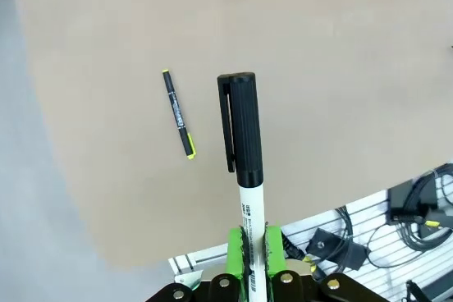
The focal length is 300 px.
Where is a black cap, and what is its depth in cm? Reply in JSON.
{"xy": [237, 88], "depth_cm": 11.1}
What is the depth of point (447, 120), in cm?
42.4
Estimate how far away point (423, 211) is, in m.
0.59
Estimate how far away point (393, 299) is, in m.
0.67
